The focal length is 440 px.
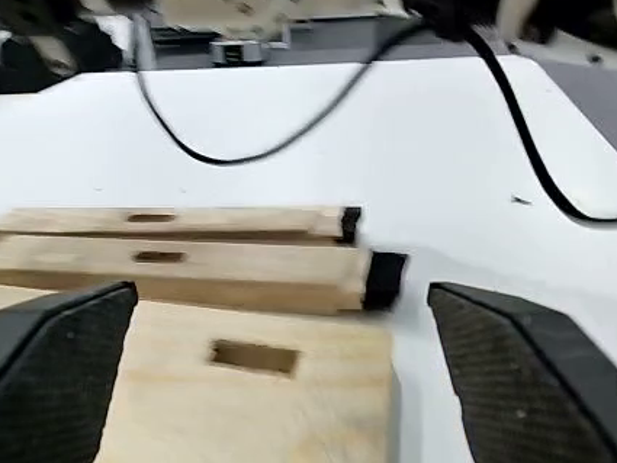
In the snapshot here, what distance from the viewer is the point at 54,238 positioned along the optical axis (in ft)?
0.85

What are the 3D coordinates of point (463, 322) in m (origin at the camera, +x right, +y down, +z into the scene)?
(0.029, 0.018, 0.085)

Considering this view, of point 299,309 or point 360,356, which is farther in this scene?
point 299,309

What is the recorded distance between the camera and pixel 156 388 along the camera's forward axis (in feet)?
0.51

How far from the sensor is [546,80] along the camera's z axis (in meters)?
0.52

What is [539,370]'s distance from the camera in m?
0.06

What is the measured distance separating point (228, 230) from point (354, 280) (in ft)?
0.28

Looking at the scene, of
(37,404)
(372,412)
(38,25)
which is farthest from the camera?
(38,25)

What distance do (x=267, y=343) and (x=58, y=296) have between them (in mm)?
105

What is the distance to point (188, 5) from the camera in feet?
0.66

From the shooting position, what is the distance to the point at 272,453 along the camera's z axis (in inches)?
5.23

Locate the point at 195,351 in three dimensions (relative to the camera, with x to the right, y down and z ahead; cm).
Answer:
(-4.5, 4.8, 16.9)

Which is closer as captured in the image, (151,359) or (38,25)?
(151,359)

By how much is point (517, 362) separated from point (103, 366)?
0.07 meters

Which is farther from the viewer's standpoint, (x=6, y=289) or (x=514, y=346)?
(x=6, y=289)

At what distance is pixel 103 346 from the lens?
80 millimetres

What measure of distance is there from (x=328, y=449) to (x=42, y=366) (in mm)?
99

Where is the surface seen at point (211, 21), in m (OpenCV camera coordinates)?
(-0.045, -0.095, 0.206)

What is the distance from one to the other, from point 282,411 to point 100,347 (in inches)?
3.28

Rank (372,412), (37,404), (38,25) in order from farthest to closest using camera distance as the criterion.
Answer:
(38,25), (372,412), (37,404)

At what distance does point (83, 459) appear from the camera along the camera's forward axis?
7.0 centimetres

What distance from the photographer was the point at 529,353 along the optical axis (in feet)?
0.21

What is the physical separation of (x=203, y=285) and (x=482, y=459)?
0.16 meters
